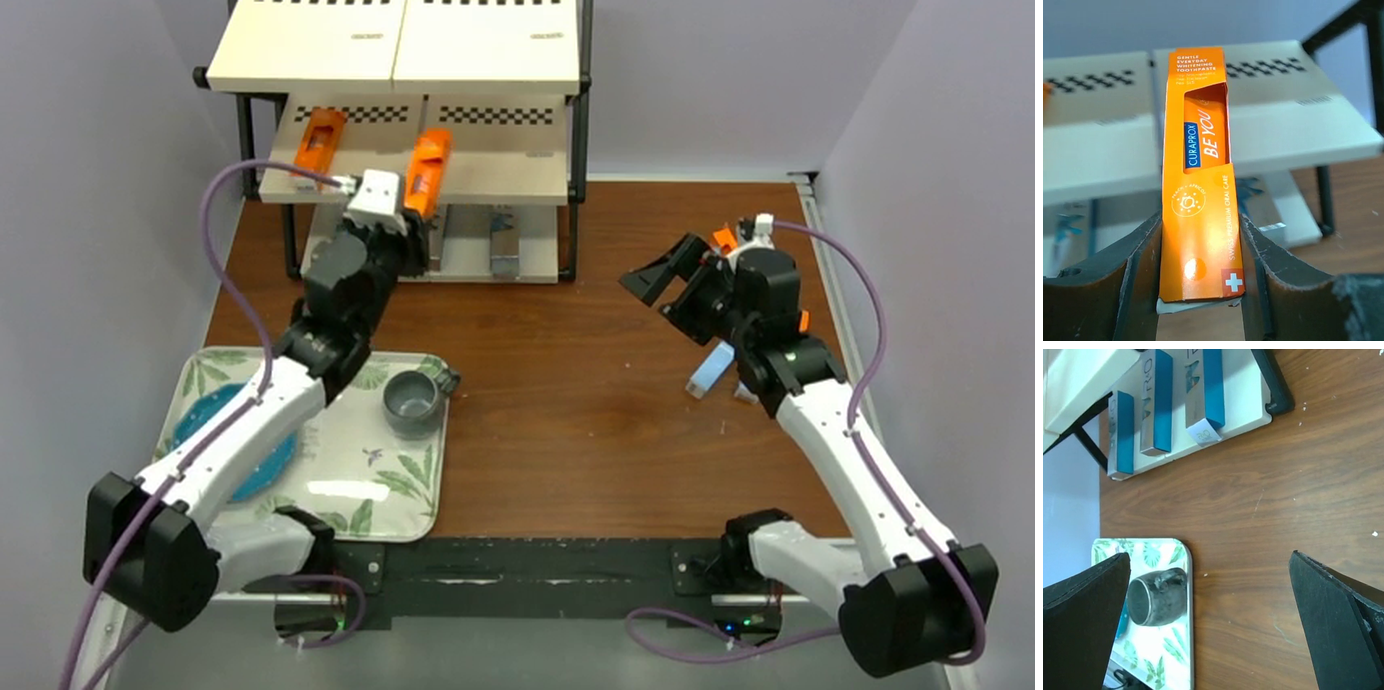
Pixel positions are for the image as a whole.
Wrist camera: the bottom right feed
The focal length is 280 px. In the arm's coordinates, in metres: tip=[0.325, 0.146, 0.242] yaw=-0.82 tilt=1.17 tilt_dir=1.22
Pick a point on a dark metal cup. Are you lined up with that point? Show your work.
Dark metal cup: pixel (1156, 596)
Going straight down, the gripper lands at: (1363, 552)
Error right in the picture ≈ -0.284 m
Error up in the picture ≈ -0.073 m
Picture right, in the arm's axes = (cos(yaw), sin(yaw)) = (cos(-0.82), sin(-0.82)) = (0.682, -0.731)
Picture up, in the arm's axes = (-sin(yaw), cos(yaw)) = (0.731, 0.682)
Move = error right × picture right + error up × picture up = -0.284 × (0.682, -0.731) + (-0.073) × (0.731, 0.682) = (-0.247, 0.158) m
Target = tip + move = (0.325, 0.146) + (-0.247, 0.158) = (0.078, 0.304) m
Distance to move = √((-0.247)² + 0.158²) = 0.293 m
Lined up (within 0.02 m)? 0.293 ≥ 0.02, so no
